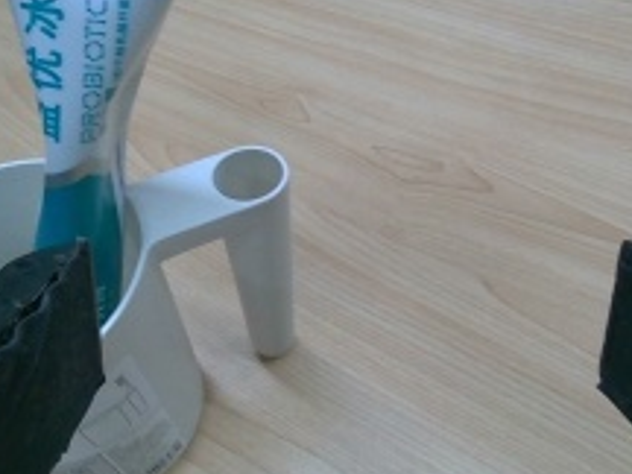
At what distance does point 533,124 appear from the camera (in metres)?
0.321

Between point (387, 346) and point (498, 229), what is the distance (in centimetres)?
7.7

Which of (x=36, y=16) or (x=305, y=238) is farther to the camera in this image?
(x=305, y=238)

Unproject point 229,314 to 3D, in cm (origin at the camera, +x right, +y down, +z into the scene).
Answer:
(-3.6, 3.2, 26.2)

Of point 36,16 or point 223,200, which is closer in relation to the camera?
point 36,16

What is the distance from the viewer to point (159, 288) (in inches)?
6.87

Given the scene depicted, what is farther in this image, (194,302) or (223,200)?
(194,302)

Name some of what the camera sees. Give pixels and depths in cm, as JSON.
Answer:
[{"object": "toothpaste tube", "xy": [95, 42], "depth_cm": 12.0}]

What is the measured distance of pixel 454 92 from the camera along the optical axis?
33.9 cm

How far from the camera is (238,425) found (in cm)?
23.2

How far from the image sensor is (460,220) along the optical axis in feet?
0.937

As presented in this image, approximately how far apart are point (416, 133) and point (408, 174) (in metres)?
0.029

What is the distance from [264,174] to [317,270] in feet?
0.311

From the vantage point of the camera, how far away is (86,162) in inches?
5.30

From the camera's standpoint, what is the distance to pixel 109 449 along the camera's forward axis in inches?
7.24

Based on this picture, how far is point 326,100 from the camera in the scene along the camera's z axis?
0.339 meters

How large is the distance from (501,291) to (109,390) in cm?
16.4

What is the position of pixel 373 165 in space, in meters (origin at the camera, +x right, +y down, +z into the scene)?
(0.027, -0.035, 0.309)
